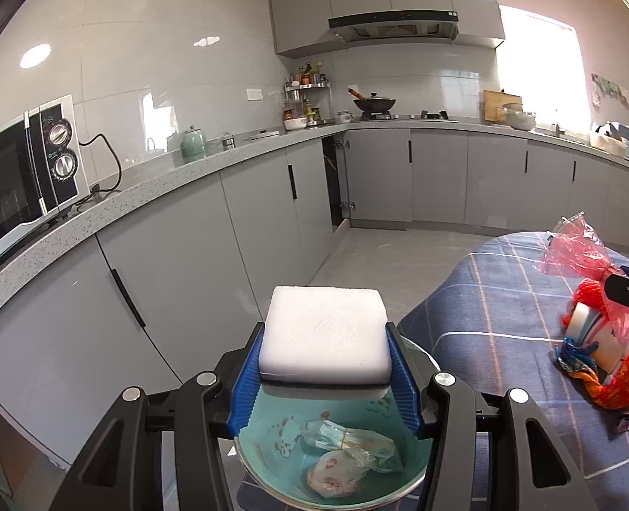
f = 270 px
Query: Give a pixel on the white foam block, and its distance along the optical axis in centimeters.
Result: (323, 331), 10.9 cm
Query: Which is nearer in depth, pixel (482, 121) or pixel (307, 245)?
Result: pixel (307, 245)
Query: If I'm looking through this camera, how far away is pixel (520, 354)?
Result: 20.5 cm
